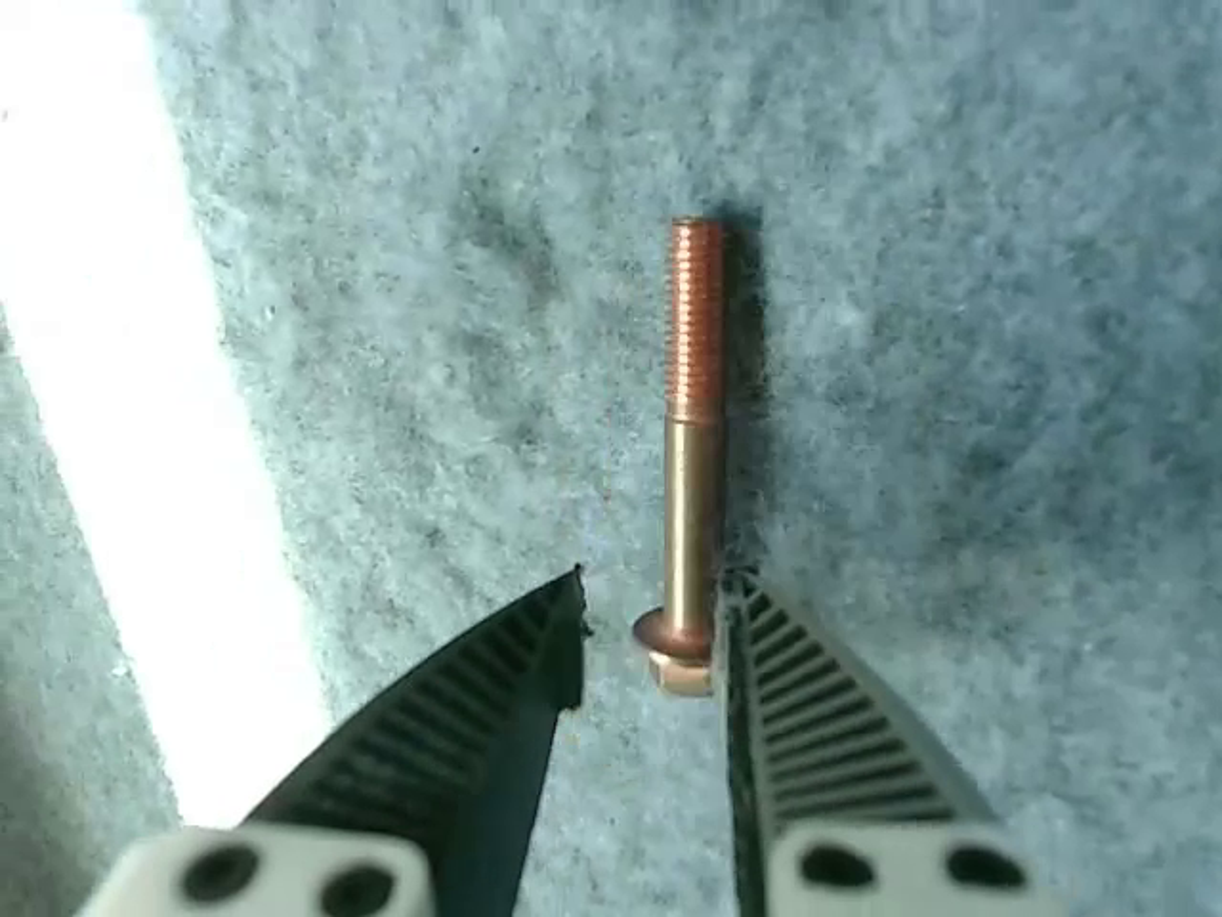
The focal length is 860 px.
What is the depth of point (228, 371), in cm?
19.0
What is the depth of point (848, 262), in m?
0.121
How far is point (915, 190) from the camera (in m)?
0.114
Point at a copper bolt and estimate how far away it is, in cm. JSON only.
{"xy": [690, 440], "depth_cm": 13.3}
